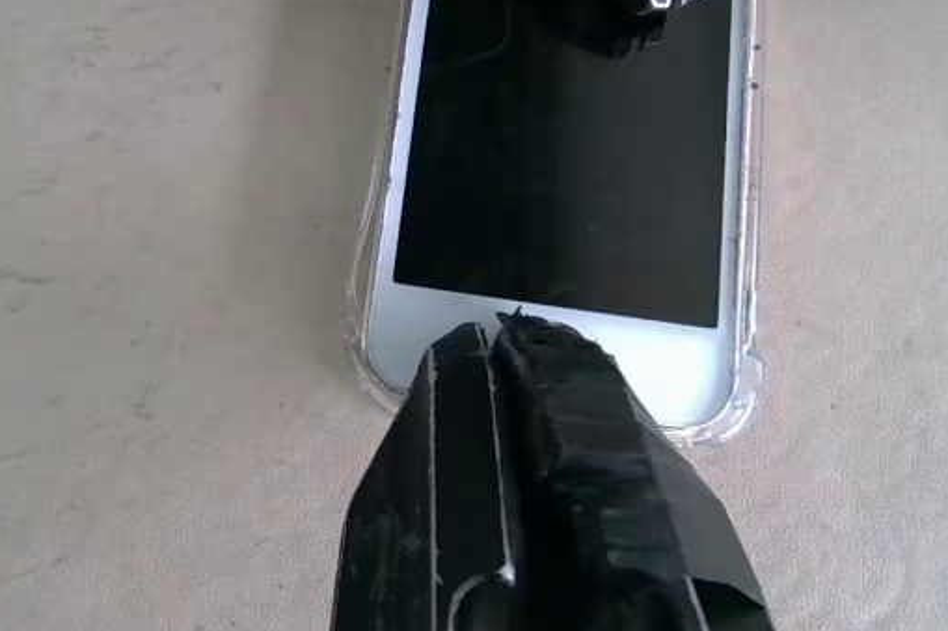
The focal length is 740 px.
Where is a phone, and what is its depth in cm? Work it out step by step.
Pixel: (563, 183)
Opposite edges: (388, 141), (753, 141)
Apparent size = 753 − 388 = 365 px
Actual size ≈ 5.9 cm
Distance from the camera = focal length × actual size ÷ apparent size = 740 × 5.9 ÷ 365 = 12.0 cm
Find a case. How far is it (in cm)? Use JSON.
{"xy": [740, 406], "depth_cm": 11.2}
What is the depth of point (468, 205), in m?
0.113
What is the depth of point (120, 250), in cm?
11.6
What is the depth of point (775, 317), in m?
0.115
